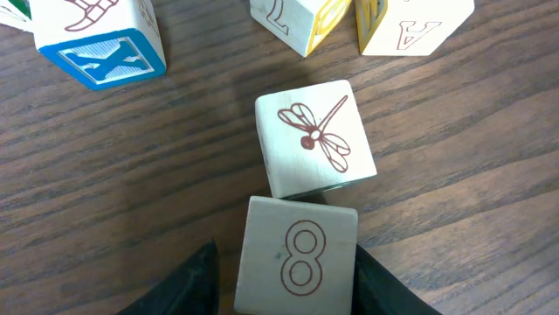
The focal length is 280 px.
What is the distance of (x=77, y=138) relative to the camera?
0.11 metres

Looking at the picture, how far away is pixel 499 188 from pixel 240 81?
4.46 inches

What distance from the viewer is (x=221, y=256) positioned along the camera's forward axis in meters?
0.10

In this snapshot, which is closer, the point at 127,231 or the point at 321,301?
the point at 321,301

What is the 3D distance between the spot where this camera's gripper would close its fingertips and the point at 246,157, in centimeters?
3.9

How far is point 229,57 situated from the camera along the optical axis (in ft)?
0.39

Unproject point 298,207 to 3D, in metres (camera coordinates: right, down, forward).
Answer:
(0.004, 0.013, 0.076)

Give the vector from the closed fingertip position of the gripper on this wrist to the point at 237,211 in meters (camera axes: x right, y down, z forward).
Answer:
(-0.015, -0.014, 0.010)

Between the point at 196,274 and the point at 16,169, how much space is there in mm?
86

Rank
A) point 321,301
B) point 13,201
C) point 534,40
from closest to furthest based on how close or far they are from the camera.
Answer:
point 321,301 < point 13,201 < point 534,40

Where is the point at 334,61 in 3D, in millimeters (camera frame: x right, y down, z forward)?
(22, -41, 120)

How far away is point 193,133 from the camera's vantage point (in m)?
0.11

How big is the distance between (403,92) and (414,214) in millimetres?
51

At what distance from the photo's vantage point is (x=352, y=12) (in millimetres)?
125

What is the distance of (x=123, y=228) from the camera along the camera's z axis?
102 millimetres

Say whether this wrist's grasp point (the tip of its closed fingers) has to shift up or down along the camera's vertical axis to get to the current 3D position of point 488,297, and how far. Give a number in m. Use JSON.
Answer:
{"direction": "down", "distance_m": 0.018}

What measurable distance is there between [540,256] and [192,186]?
13.6 centimetres

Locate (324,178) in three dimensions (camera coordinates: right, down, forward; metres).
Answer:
(0.012, 0.006, 0.080)

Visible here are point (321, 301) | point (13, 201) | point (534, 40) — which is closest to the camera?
point (321, 301)

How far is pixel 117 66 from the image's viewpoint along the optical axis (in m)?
0.10

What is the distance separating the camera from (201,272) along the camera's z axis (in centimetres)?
7.6

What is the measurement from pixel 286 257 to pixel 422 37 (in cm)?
9.6

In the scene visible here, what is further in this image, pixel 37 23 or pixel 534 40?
pixel 534 40

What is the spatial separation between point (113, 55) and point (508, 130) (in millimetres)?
156

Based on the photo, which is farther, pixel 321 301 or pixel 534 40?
pixel 534 40

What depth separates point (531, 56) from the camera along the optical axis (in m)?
0.13

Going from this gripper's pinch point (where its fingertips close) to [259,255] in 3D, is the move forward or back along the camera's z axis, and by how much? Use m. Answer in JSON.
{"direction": "back", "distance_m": 0.022}
